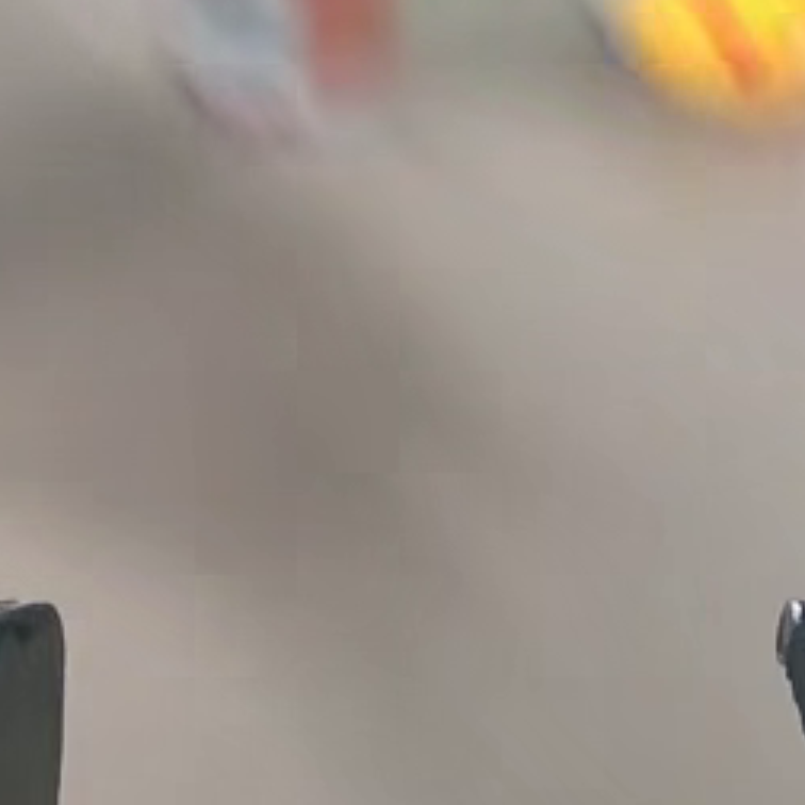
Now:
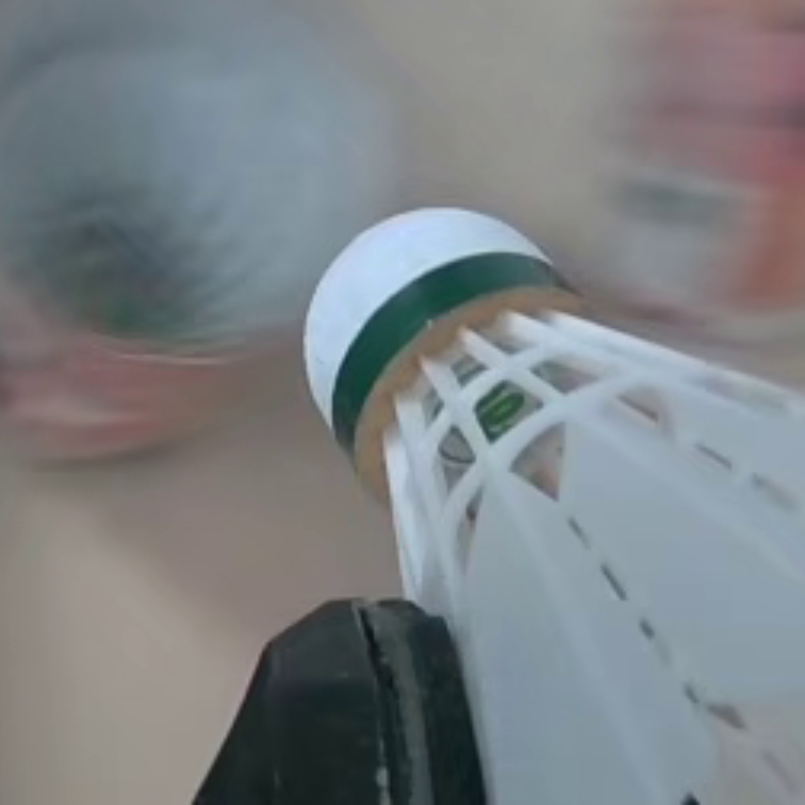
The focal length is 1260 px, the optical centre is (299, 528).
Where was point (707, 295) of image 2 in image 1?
[287, 95]
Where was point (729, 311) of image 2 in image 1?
[311, 105]
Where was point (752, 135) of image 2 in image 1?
out of view
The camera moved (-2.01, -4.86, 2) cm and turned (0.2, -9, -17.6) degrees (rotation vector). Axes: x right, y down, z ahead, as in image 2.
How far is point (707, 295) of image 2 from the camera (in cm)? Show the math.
In image 1: (287, 95)
Lens distortion: small
Corrected for the turn = (287, 95) rotated by (-0.2, 9, 17.6) degrees = (617, 139)
Disparity in y = 139 − 295 = -156 px
Pixels from centre = 139 − 528 = -389 px
Depth = (focal length × move down − pixels from centre × move ahead) / disparity = (1260 × (-4.86) − (-389) × 2) / (-156) = (-6123.6 − (-778)) / (-156) = -5345.6 / (-156) = 34.3 cm
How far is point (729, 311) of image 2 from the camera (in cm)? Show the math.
In image 1: (311, 105)
Lens distortion: small
Corrected for the turn = (311, 105) rotated by (-0.2, 9, 17.6) degrees = (638, 155)
Disparity in y = 155 − 311 = -156 px
Pixels from centre = 155 − 528 = -373 px
Depth = (focal length × move down − pixels from centre × move ahead) / disparity = (1260 × (-4.86) − (-373) × 2) / (-156) = (-6123.6 − (-746)) / (-156) = -5377.6 / (-156) = 34.5 cm
